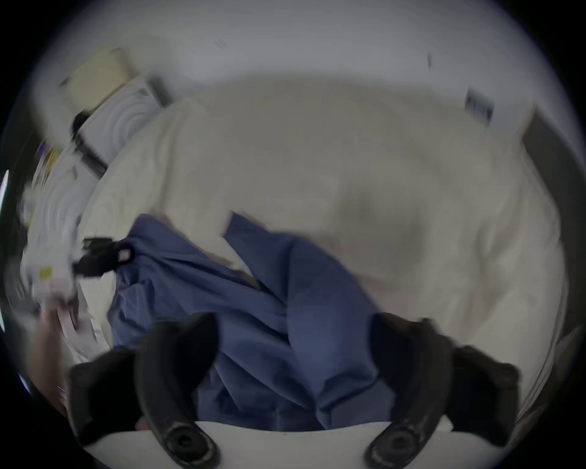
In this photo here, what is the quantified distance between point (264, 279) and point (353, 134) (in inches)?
10.13

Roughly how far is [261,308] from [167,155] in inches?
17.18

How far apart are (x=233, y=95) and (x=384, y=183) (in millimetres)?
537

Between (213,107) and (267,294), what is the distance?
54.8 cm

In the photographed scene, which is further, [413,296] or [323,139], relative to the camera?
[323,139]

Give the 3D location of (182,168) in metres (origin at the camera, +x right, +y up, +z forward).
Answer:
(-0.232, 0.139, 0.300)

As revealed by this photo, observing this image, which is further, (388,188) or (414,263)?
(388,188)

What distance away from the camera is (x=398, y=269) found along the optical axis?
0.161 meters

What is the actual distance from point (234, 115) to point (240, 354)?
1.540 ft

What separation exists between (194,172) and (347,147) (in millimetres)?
276

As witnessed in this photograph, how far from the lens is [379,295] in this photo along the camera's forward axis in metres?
0.158

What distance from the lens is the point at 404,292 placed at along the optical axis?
5.96 inches

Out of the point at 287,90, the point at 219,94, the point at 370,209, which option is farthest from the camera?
the point at 219,94

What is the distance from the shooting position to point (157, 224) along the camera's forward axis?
23.7 centimetres

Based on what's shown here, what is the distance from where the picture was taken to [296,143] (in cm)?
25.7

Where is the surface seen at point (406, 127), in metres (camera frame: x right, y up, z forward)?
(0.208, 0.196, 0.231)

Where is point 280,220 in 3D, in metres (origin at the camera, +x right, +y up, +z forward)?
(-0.016, 0.017, 0.212)

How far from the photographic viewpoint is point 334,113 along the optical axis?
27.6 centimetres

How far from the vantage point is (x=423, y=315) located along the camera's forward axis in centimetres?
13.8

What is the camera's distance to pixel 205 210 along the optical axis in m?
0.244

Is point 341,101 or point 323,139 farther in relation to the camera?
point 341,101

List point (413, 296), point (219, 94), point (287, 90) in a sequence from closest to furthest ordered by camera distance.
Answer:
point (413, 296)
point (287, 90)
point (219, 94)

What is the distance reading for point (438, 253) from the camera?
15.3 cm
